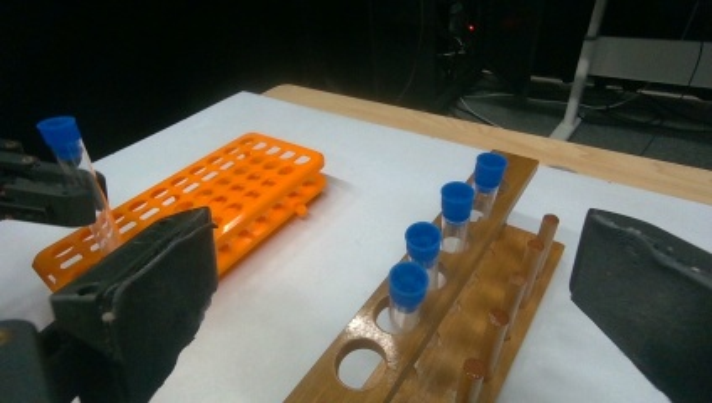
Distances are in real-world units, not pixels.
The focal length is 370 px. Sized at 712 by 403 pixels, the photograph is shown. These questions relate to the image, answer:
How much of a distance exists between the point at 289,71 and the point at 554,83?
1.43 meters

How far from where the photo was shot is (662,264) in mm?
66

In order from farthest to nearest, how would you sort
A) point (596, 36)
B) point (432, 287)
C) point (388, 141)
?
point (596, 36)
point (388, 141)
point (432, 287)

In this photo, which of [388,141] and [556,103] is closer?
[388,141]

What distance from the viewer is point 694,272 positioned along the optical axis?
0.201ft

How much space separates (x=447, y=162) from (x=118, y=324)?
0.40m

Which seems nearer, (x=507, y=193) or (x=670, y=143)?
(x=507, y=193)

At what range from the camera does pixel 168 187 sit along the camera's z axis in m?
0.36

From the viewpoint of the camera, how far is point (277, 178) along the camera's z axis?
0.35 metres

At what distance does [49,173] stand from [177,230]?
0.21 meters

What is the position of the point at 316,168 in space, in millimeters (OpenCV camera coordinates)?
(-39, -33, 369)

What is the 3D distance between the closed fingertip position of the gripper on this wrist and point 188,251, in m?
0.06

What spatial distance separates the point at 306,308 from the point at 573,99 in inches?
65.10

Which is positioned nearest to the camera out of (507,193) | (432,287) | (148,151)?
(432,287)

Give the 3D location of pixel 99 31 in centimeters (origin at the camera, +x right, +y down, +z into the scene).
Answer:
(-65.9, -43.9, 93.4)

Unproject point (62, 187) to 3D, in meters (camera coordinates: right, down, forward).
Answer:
(-0.168, -0.008, 0.208)

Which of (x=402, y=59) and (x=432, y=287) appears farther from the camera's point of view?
(x=402, y=59)

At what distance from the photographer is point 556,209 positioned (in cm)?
34.4

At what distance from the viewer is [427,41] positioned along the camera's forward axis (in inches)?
60.33

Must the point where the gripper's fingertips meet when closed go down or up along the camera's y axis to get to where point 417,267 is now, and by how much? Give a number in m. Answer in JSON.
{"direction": "down", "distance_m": 0.021}

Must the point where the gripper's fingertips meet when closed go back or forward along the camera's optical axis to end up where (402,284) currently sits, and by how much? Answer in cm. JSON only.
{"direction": "forward", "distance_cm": 4.1}

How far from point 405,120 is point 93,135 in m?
0.83

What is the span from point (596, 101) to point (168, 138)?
6.226 ft

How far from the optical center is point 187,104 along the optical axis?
118.4 centimetres

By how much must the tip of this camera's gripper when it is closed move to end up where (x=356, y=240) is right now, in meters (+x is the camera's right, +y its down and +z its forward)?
(-0.007, 0.031, 0.229)

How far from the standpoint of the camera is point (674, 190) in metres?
0.37

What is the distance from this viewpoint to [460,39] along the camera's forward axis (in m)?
1.88
